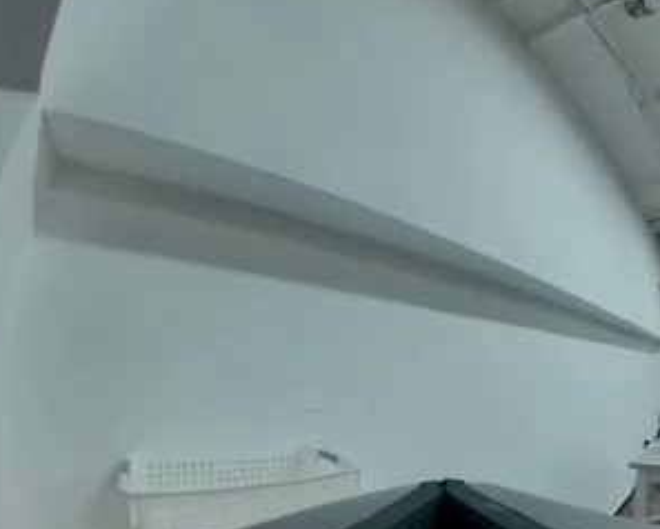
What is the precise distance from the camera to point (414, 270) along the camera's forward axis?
38.69 inches

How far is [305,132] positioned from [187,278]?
373 millimetres

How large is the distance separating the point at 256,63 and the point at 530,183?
1080 mm

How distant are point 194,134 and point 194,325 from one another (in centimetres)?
34.6

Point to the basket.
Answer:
(232, 483)

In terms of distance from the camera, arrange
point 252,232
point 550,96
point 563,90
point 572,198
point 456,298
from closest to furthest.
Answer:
point 252,232 < point 456,298 < point 572,198 < point 550,96 < point 563,90

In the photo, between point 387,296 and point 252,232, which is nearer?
point 252,232

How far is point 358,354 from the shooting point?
815 millimetres

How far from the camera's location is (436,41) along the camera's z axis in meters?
1.09

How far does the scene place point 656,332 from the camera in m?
2.16

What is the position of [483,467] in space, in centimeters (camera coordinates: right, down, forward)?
(48.2, 67.9, 89.9)

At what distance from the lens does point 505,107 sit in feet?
4.10

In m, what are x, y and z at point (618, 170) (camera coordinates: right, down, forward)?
(2.632, -1.038, 2.410)

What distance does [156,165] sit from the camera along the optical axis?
64.2cm

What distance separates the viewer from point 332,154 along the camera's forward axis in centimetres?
72.2

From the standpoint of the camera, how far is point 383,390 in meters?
0.82

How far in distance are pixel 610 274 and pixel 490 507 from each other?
219.1cm

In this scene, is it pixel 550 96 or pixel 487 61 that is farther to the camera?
pixel 550 96
